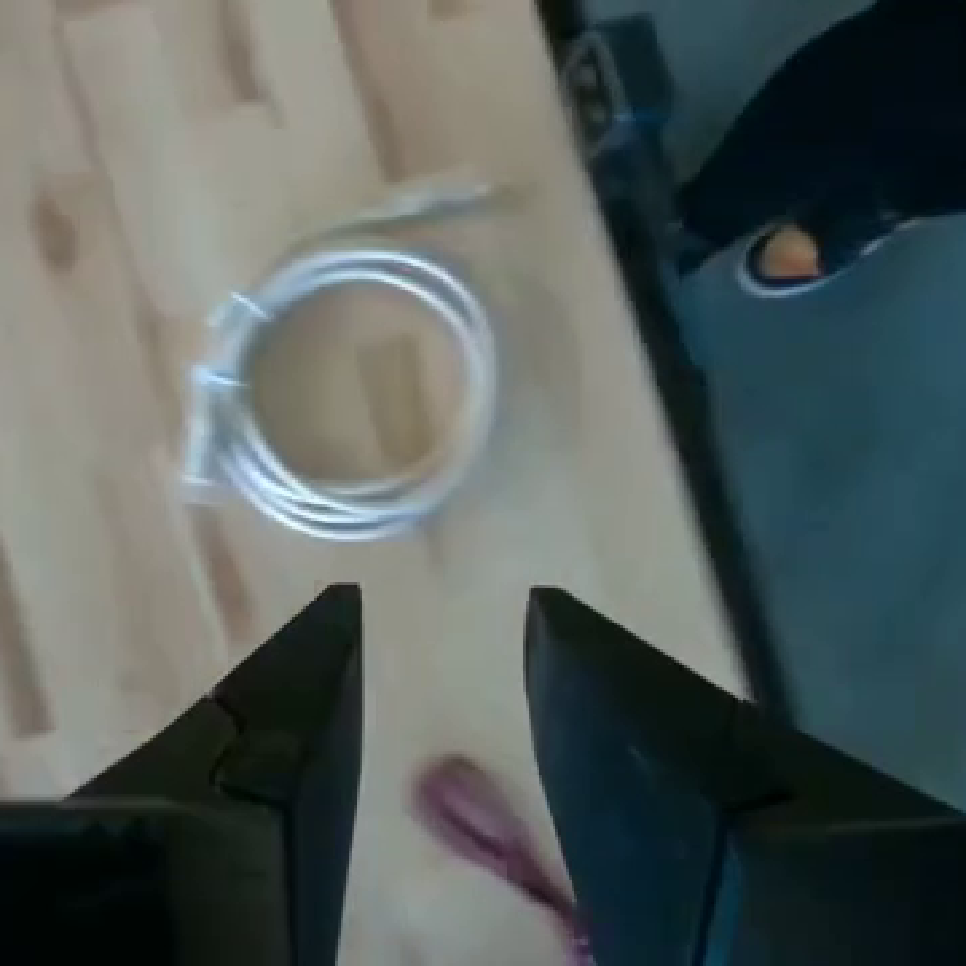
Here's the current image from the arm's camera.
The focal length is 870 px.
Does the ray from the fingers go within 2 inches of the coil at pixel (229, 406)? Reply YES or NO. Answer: NO
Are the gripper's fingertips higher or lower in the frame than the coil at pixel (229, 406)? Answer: lower
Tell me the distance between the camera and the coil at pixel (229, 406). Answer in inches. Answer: 15.4 inches
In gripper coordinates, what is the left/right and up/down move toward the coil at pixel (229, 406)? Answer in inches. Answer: 2.8 inches left, 1.7 inches down
